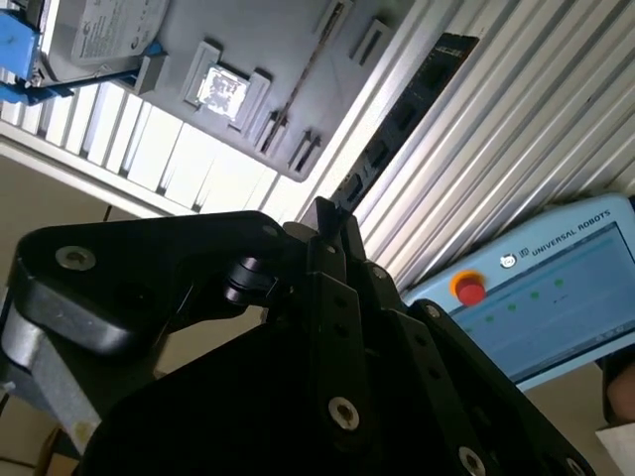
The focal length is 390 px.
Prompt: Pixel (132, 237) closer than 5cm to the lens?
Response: no

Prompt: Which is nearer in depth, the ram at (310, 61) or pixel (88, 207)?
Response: the ram at (310, 61)

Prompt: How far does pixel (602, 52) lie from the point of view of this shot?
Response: 33.9cm

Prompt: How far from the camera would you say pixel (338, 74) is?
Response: 33.9cm

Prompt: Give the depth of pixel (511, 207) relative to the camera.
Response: 41.1cm

